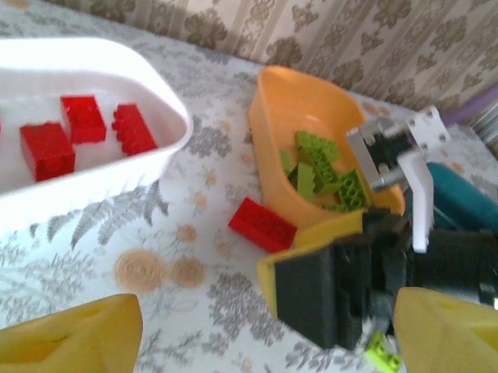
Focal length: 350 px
In the photo, compared with the orange tub @ 292,100, is the red lego @ 253,221 down or up?
Options: down | up
down
Destination is the red lego @ 253,221. Moving the orange tub @ 292,100 there: closer to the camera or farther from the camera?
Options: closer | farther
closer
which side of the image does the orange tub @ 292,100 need to move toward to line up with the gripper?
Options: right | left
left
Suppose the gripper slides to the right. Is it moving away from the red lego @ 253,221?
Options: Yes | No
Yes
